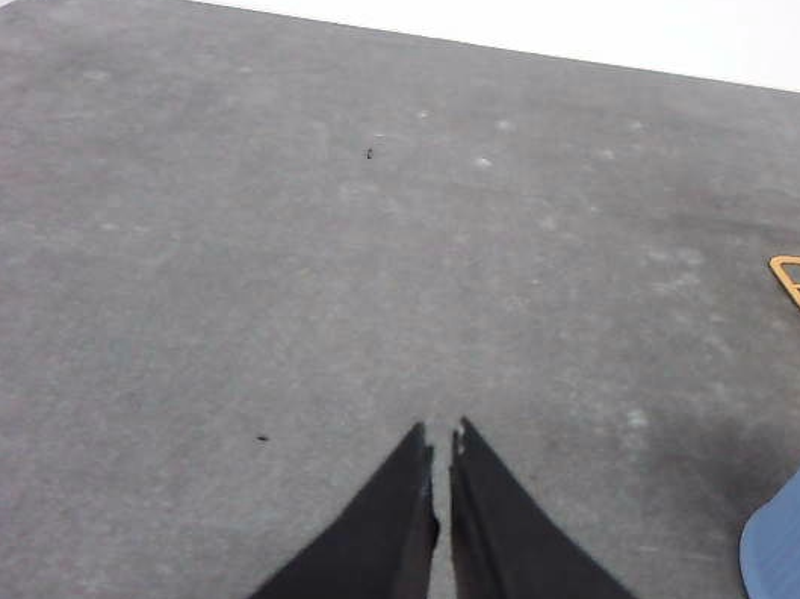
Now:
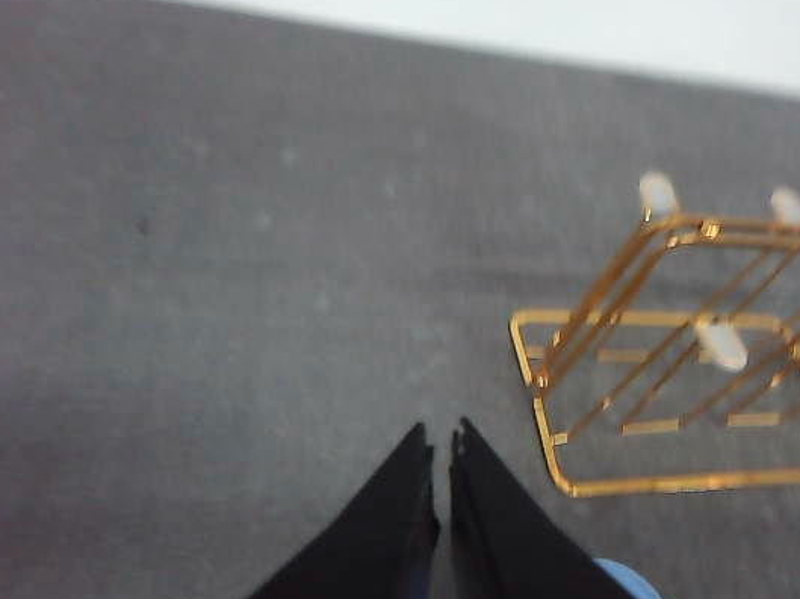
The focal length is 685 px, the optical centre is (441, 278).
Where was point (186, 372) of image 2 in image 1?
[408, 253]
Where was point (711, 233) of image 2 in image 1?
out of view
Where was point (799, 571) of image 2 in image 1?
out of view
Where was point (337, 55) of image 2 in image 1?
[545, 73]
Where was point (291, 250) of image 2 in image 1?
[511, 183]
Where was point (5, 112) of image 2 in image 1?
[251, 80]
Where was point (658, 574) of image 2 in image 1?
out of view
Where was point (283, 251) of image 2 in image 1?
[503, 183]
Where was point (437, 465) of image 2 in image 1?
on the gripper
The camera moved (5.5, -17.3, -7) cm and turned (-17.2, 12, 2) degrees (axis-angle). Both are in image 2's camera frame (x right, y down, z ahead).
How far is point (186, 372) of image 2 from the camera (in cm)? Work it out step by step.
In image 1: (408, 253)
Lens distortion: small
Without the rotation = (408, 253) rotated by (17.2, -12, -2) degrees = (248, 37)
Parallax in y = 37 - 372 = -335 px
Pixels from centre = 37 - 278 = -241 px
Depth = (focal length × move down - pixels from centre × move ahead) / parallax = (685 × (-17.3) - (-241) × (-7)) / (-335) = (-11850.5 - 1687) / (-335) = -13537.5 / (-335) = 40.4 cm
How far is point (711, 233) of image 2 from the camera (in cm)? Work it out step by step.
In image 1: out of view, so can't triangulate
Depth by eye ≈ 32.4 cm
